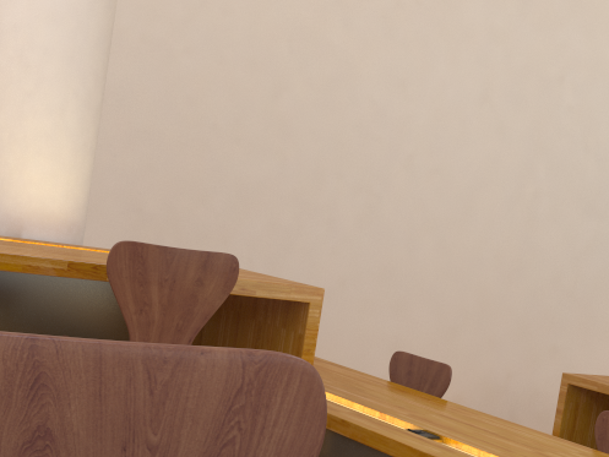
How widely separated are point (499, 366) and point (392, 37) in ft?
7.79

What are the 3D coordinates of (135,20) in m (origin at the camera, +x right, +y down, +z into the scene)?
(-0.88, -1.08, 5.71)

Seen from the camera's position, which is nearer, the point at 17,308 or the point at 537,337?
the point at 17,308

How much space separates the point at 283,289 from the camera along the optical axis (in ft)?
10.9

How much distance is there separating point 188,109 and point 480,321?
259 cm

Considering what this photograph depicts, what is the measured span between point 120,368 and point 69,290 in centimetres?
293

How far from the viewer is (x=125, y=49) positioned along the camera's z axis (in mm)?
5691

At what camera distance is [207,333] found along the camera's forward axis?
3.90 m

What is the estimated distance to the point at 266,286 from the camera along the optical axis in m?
3.30

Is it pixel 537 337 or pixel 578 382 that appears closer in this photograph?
pixel 578 382

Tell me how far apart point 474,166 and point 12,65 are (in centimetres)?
402

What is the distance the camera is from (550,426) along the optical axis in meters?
7.75

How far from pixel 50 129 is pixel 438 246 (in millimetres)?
3750

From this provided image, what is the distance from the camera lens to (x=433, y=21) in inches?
268

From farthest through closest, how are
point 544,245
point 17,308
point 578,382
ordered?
1. point 544,245
2. point 578,382
3. point 17,308

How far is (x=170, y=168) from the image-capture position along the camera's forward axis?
5896mm

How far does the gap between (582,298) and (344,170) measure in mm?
2324

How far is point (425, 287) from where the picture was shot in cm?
697

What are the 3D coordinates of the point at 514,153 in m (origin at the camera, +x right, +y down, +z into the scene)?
(1.40, -0.50, 7.29)

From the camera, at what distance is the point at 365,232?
6665 millimetres

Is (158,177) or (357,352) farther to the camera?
(357,352)

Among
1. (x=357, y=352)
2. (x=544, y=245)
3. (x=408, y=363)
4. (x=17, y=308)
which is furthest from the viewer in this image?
(x=544, y=245)

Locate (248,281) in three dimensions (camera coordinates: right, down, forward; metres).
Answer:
(-0.17, 0.16, 3.26)
